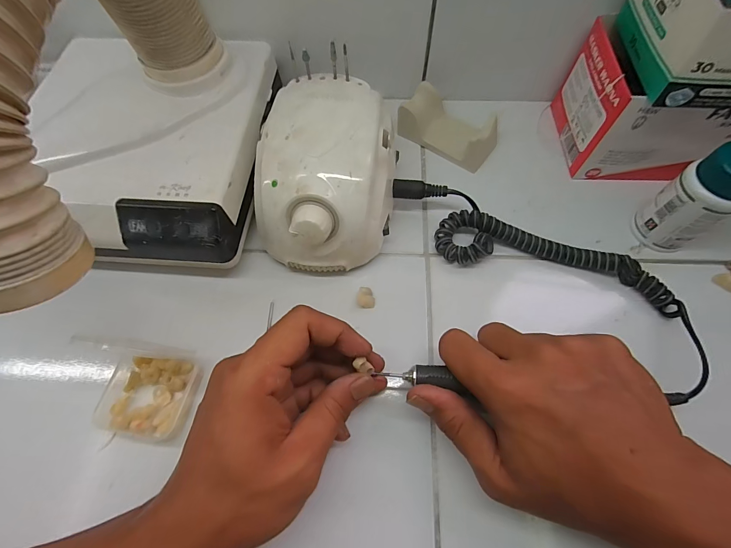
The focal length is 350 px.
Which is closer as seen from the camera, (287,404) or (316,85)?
(287,404)

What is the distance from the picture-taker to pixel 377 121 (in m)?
0.26

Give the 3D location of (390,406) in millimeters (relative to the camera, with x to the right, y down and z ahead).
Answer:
(17, 94, 247)

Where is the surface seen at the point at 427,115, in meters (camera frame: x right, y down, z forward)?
(0.061, -0.158, 0.349)

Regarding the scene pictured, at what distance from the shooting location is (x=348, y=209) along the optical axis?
24.9cm

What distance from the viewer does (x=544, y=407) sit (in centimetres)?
17.5

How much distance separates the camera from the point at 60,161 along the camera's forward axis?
0.792ft

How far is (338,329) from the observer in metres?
0.21

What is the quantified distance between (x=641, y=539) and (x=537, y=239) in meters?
0.20

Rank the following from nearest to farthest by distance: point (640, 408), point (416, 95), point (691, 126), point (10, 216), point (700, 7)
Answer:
point (10, 216) < point (640, 408) < point (700, 7) < point (691, 126) < point (416, 95)

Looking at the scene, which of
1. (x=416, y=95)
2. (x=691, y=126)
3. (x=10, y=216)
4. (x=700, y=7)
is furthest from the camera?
(x=416, y=95)

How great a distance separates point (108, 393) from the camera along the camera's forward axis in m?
0.24

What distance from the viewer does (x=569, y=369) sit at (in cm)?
18.1

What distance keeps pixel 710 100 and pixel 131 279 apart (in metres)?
0.45

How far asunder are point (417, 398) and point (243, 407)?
3.89 inches

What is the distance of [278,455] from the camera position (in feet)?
0.58

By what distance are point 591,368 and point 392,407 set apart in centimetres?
12.6

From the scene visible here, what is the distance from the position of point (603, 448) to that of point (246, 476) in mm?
172

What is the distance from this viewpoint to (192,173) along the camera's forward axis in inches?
10.02

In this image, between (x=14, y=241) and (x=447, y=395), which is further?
(x=447, y=395)

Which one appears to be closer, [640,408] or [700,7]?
[640,408]

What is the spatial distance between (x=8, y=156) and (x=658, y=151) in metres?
0.42

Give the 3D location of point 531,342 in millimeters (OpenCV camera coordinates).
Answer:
(93, 38, 195)
